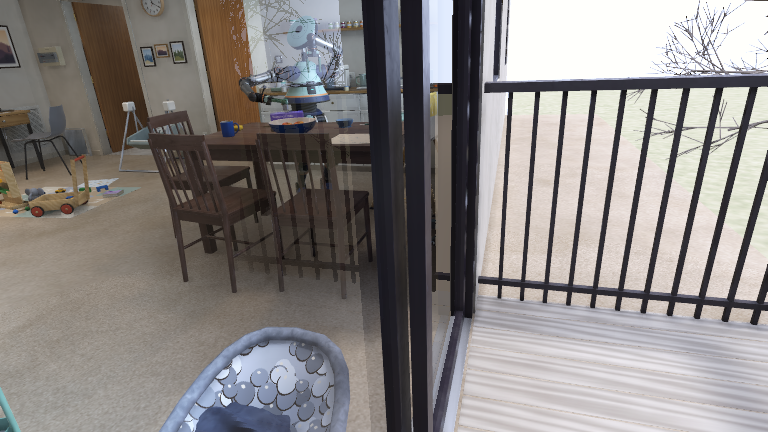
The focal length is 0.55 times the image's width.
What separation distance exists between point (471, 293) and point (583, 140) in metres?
4.51

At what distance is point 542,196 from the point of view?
3673mm

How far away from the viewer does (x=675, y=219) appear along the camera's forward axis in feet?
10.08

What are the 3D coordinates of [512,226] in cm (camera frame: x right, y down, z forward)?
(92.4, 7.6, 309.4)

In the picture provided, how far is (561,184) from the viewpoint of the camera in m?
3.96

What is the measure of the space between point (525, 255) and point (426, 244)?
1304 millimetres

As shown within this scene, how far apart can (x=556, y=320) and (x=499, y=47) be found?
2.52 meters

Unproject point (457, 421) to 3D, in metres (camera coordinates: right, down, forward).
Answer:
(0.256, 0.716, 1.500)

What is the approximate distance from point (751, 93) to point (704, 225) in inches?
64.80

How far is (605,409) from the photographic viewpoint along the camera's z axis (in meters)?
1.52

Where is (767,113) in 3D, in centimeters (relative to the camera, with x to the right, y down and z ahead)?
(2197.7, -587.4, 2465.8)

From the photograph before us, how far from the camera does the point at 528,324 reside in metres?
2.00

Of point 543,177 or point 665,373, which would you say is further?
point 543,177

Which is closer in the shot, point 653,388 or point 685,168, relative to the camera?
point 653,388

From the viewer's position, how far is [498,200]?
3.63 meters

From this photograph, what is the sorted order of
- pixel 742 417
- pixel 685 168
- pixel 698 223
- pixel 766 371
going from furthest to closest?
pixel 685 168 > pixel 698 223 > pixel 766 371 > pixel 742 417

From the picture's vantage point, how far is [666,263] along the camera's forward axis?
248.0cm

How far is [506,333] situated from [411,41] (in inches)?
59.85

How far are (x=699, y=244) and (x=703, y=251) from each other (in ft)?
0.35

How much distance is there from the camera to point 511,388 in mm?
1631

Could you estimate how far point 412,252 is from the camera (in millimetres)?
944

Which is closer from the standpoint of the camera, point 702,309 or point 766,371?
point 766,371

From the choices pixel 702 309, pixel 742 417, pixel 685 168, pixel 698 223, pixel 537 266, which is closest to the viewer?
pixel 742 417
